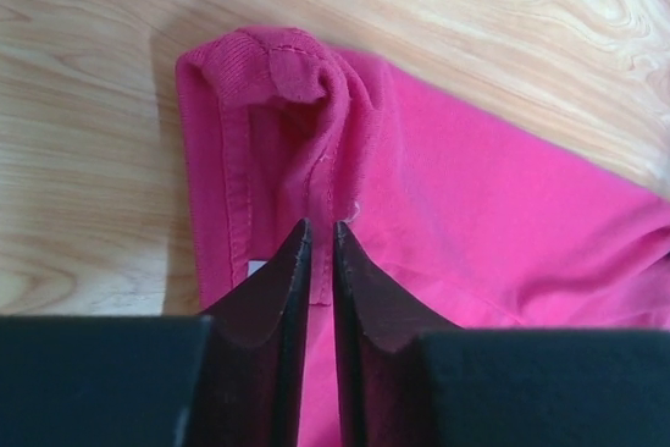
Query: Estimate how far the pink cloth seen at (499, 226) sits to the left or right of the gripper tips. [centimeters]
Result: Right by 9.5 cm
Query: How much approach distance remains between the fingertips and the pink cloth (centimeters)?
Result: 6.4 cm
